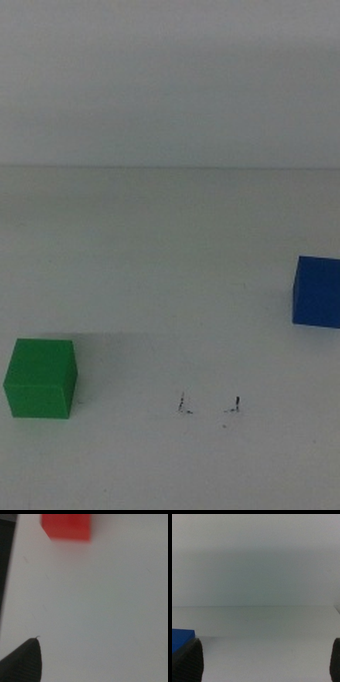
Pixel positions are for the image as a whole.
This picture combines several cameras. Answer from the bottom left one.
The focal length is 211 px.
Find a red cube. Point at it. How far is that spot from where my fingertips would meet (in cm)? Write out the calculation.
Where the fingertips would meet: at (107, 649), depth ~ 11.9 cm
Red cube: at (66, 527), depth ~ 22.6 cm
Ahead = object depth - fingertip depth = 22.6 - 11.9 = 10.7 cm
Right of the fingertips ~ -3.9 cm
Down from the fingertips ~ -10.5 cm
Distance = sqrt(ahead**2 + right**2 + down**2) = sqrt(10.7**2 + (-3.9)**2 + (-10.5)**2) = 15.5 cm
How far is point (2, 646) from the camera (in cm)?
26.9
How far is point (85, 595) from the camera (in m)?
0.272
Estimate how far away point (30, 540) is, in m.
0.271
